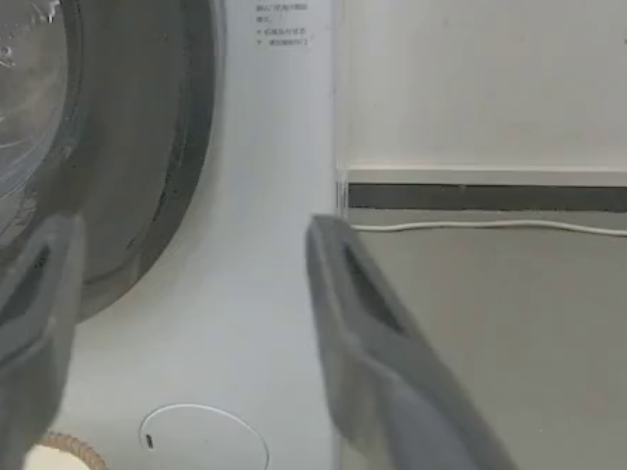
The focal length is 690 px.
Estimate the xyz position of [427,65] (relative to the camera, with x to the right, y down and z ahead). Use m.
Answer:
(0.147, -0.226, 0.942)

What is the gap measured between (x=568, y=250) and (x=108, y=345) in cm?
66.8

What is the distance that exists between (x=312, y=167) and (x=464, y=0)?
55.6 centimetres

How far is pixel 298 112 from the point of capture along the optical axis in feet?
1.353

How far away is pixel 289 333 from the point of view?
51.1cm

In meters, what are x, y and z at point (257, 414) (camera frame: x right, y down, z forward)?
(-0.047, 0.145, 0.563)

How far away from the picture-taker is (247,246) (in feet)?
1.543

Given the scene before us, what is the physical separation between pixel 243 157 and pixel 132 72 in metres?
0.101

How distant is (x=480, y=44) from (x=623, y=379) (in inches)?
16.88

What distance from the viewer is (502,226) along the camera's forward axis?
1.028m

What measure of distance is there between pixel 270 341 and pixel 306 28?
23.8cm

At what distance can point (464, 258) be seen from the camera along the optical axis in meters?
0.975

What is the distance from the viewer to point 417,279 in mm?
933

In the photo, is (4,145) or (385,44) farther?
(385,44)

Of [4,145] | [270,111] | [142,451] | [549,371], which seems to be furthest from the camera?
[549,371]

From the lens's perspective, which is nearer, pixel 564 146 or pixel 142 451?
pixel 142 451

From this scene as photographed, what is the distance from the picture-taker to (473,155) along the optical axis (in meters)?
1.010

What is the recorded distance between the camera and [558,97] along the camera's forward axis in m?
0.954

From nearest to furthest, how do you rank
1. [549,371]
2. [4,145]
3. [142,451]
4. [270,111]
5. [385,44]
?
[270,111] < [4,145] < [142,451] < [549,371] < [385,44]

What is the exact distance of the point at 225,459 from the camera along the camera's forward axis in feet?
1.962

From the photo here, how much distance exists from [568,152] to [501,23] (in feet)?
0.681

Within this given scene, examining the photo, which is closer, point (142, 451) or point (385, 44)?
point (142, 451)

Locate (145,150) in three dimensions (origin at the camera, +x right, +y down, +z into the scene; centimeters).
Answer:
(-9.5, -4.8, 37.8)
